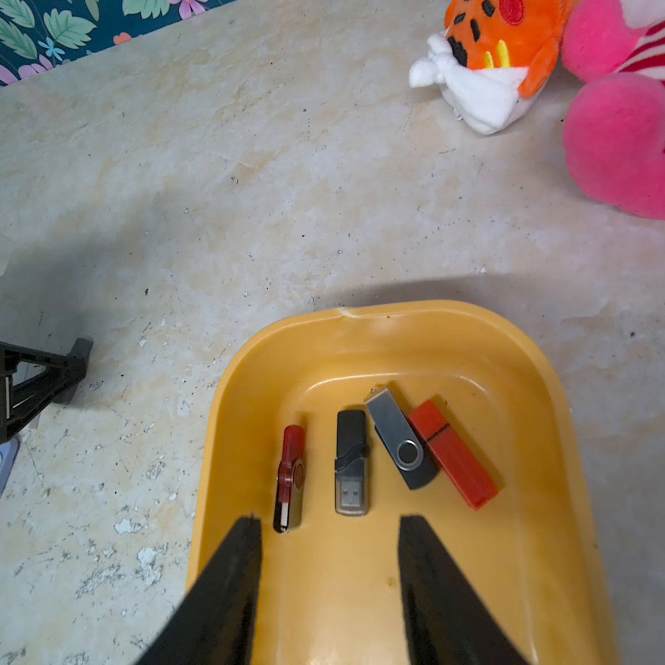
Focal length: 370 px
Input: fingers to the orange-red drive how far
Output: From the fingertips, the distance to the orange-red drive comes to 129 millimeters.
